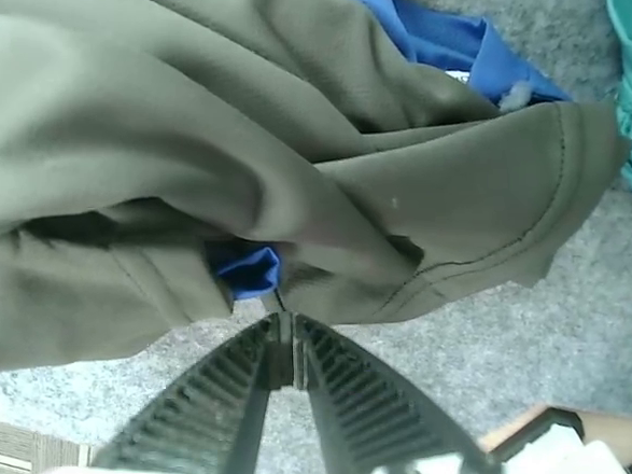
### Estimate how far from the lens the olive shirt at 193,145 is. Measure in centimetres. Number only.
11.1

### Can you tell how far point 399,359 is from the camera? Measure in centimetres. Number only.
22.7

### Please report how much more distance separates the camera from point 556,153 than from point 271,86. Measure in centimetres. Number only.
2.5

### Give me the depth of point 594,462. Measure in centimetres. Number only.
22.6

